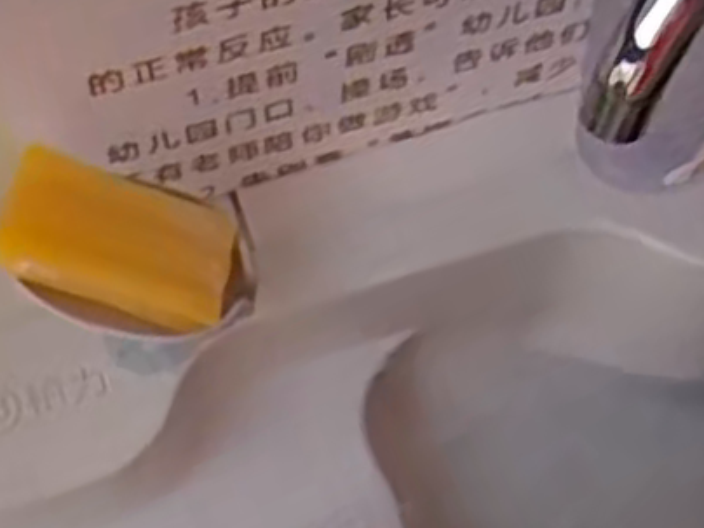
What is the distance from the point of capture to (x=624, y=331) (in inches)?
29.30

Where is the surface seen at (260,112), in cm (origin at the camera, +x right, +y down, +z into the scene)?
(-4.8, -7.8, 63.4)

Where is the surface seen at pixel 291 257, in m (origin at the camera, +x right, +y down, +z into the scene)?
(-0.033, -0.004, 0.670)

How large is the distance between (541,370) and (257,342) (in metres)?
0.189

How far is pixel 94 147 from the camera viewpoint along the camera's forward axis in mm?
607

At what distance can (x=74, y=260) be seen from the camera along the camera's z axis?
536 mm

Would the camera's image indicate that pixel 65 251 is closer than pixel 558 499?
Yes

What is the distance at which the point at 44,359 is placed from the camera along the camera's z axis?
0.615m

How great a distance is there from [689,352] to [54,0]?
433 mm

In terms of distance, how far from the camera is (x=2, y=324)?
621mm

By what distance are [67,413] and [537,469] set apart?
284mm

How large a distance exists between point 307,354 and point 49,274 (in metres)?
0.172

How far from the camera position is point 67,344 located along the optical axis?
2.029ft

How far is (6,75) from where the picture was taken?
0.549 meters

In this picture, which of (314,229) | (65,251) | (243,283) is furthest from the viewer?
(314,229)

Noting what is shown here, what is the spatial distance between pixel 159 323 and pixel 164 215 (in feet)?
0.166

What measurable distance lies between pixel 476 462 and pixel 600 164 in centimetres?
18.5

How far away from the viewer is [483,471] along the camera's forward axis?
2.326 feet

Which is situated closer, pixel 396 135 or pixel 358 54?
pixel 358 54

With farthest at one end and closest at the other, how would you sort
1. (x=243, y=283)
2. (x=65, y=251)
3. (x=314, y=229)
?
(x=314, y=229) > (x=243, y=283) > (x=65, y=251)

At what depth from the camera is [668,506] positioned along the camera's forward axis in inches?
28.86

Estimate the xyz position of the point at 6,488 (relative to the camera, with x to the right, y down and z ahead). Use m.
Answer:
(-0.171, 0.111, 0.592)
